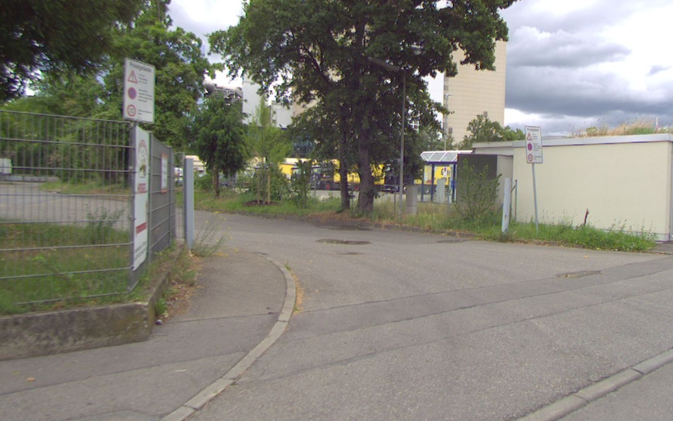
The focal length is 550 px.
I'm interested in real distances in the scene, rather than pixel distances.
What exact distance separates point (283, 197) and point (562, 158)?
14.3m

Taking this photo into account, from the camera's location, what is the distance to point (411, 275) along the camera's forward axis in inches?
332

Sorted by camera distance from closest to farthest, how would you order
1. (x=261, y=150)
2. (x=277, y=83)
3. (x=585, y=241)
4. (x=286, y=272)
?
(x=286, y=272)
(x=585, y=241)
(x=277, y=83)
(x=261, y=150)

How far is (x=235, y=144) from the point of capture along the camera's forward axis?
90.1ft

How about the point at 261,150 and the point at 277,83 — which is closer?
the point at 277,83

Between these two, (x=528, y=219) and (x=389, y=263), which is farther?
(x=528, y=219)

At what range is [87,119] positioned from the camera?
14.6 feet

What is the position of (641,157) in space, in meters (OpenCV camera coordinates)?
(8.47, -1.42, 14.91)

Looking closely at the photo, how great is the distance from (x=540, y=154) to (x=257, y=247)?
8.42 metres

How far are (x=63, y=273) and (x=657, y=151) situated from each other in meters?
14.8

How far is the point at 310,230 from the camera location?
621 inches

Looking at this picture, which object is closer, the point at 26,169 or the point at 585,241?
the point at 26,169

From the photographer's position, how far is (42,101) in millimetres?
58745

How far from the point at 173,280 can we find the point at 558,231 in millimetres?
11122

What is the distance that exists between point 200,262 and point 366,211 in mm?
12233

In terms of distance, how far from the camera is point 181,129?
2770cm

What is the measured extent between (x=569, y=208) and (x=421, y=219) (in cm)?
456

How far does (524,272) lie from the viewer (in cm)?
929

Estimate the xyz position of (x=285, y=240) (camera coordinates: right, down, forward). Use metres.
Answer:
(-1.18, 0.66, 12.90)

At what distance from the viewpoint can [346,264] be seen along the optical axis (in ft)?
30.5

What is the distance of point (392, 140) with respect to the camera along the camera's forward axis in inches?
788

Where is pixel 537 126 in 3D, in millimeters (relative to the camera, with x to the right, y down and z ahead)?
(5585, -2252, 14998)

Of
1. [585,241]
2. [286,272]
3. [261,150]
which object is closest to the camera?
[286,272]
